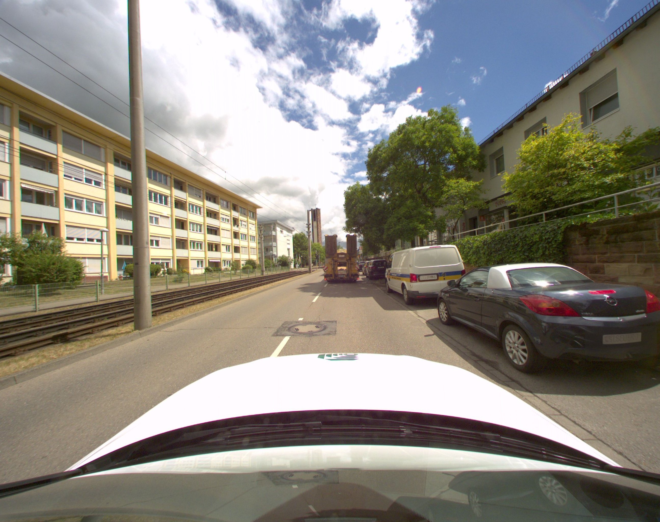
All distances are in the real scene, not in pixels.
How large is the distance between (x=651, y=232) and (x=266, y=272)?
39641 mm

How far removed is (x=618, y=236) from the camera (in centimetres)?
429

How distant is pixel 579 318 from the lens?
2.83m

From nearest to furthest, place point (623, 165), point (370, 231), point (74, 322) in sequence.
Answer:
point (623, 165)
point (74, 322)
point (370, 231)

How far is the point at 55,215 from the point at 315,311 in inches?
997

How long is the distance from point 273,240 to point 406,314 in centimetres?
6713

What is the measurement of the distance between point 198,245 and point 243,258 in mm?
12663

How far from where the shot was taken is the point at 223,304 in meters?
9.06

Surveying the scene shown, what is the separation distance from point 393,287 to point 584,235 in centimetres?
657

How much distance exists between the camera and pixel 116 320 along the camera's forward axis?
742 cm

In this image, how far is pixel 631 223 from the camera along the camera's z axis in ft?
13.4

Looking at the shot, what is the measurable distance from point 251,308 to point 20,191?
22.7 m

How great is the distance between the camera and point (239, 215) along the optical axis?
47870 millimetres

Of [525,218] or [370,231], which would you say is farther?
[370,231]

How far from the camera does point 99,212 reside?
2366cm

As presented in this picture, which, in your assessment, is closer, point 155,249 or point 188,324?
point 188,324

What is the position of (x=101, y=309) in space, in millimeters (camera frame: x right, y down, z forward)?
(-9467, 2010, 10027)

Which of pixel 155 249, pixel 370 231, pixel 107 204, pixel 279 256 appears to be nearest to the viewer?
pixel 370 231

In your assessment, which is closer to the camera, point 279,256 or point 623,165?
point 623,165

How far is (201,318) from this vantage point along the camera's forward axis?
712cm

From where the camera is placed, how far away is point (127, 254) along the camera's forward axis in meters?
25.4

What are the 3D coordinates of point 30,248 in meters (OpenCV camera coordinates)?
(-18.98, -0.69, 15.41)

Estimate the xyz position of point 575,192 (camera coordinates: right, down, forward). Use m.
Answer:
(5.60, -1.54, 5.75)
